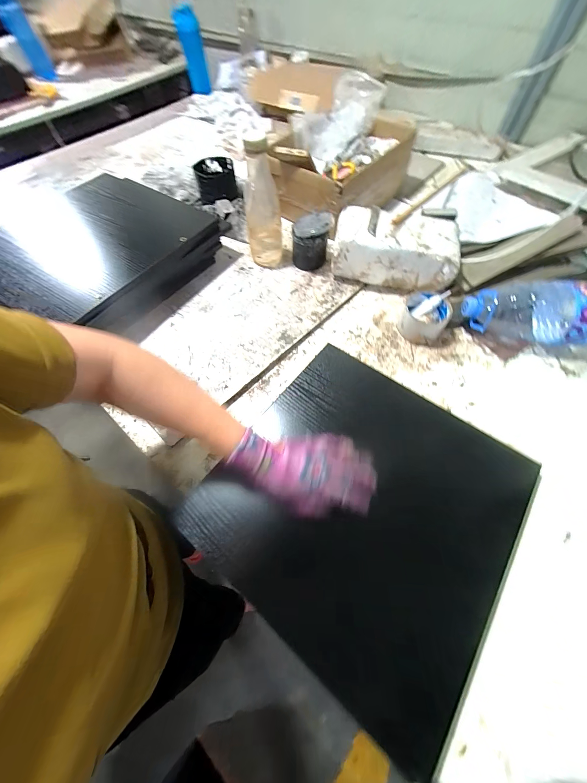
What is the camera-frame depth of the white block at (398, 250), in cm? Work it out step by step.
Edges: (332, 247), (461, 258)
Actual size across the line of sight ≈ 26.7 cm
Size in pixels = √((461 − 332)² + (258 − 247)²) = 129 px
Focal length ≈ 280 px
Distance = focal length × actual size / size in pixels = 280 × 26.7 / 129 = 58.0 cm
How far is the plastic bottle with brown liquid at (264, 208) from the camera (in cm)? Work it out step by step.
Edges: (255, 130), (268, 268)
Actual size across the line of sight ≈ 28.1 cm
Size in pixels = √((268 − 255)² + (268 − 130)²) = 139 px
Distance = focal length × actual size / size in pixels = 280 × 28.1 / 139 = 56.6 cm
